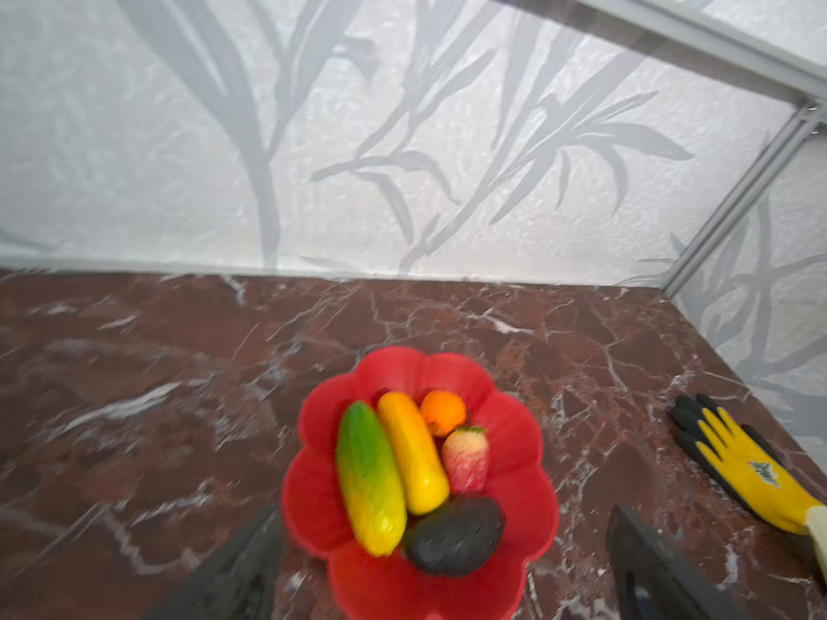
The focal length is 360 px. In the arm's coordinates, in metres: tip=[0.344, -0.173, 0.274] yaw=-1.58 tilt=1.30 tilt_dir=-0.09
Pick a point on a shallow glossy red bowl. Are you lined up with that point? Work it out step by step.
Shallow glossy red bowl: at (390, 598)
Spot straight below the gripper: below the image
Error right in the image ≈ 0.026 m
Error up in the image ≈ 0.035 m
Image right, in the arm's axes = (cos(yaw), sin(yaw)) = (cos(-1.58), sin(-1.58)) = (-0.009, -1.000)
Image up, in the arm's axes = (-sin(yaw), cos(yaw)) = (1.000, -0.009)
Move = error right * image right + error up * image up = 0.026 * (-0.009, -1.000) + 0.035 * (1.000, -0.009) = (0.035, -0.026) m
New position = tip + move = (0.344, -0.173) + (0.035, -0.026) = (0.379, -0.199) m
Length of the move = sqrt(0.035^2 + (-0.026)^2) = 0.044 m
Lined up (within 0.02 m)? 0.044 >= 0.02, so no
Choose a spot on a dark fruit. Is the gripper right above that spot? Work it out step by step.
Dark fruit: at (452, 542)
Spot straight below the gripper: below the image
Error right in the image ≈ 0.071 m
Error up in the image ≈ 0.071 m
Image right, in the arm's axes = (cos(yaw), sin(yaw)) = (cos(-1.58), sin(-1.58)) = (-0.009, -1.000)
Image up, in the arm's axes = (-sin(yaw), cos(yaw)) = (1.000, -0.009)
Move = error right * image right + error up * image up = 0.071 * (-0.009, -1.000) + 0.071 * (1.000, -0.009) = (0.070, -0.072) m
New position = tip + move = (0.344, -0.173) + (0.070, -0.072) = (0.414, -0.245) m
Length of the move = sqrt(0.070^2 + (-0.072)^2) = 0.100 m
Lined up (within 0.02 m)? 0.100 >= 0.02, so no
